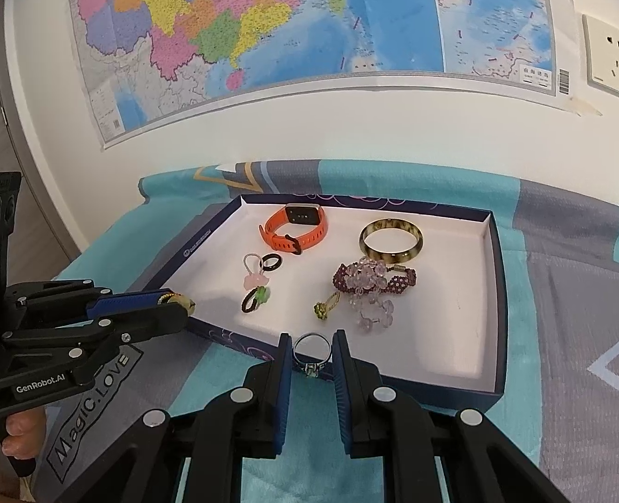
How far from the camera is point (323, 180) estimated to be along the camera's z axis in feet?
1.20

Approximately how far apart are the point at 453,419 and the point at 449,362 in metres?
0.12

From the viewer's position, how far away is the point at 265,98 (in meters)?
0.35

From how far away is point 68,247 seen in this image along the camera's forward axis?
1042 mm

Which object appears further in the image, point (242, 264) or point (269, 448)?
point (242, 264)

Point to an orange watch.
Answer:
(296, 229)

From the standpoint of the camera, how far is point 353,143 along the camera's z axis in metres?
0.34

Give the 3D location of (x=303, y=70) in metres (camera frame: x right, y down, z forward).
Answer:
(-0.008, -0.228, 0.305)

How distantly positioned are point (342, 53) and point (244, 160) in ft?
0.74

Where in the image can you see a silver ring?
(311, 355)

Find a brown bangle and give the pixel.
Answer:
(392,240)

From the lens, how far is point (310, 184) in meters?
0.38

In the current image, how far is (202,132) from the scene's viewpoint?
428 mm

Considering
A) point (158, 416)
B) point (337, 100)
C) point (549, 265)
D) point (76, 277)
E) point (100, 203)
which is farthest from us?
point (100, 203)

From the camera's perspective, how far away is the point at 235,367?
0.635 feet

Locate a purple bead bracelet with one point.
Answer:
(399, 284)

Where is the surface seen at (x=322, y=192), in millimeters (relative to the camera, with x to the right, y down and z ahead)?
(17, -80, 378)

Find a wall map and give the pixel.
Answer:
(285,20)

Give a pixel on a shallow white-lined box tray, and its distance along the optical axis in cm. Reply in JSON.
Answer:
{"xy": [488, 303], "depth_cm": 19.0}

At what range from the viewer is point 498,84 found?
0.22 metres

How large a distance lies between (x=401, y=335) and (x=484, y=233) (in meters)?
0.15

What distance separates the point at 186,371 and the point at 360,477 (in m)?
0.15

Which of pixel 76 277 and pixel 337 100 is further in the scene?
pixel 76 277
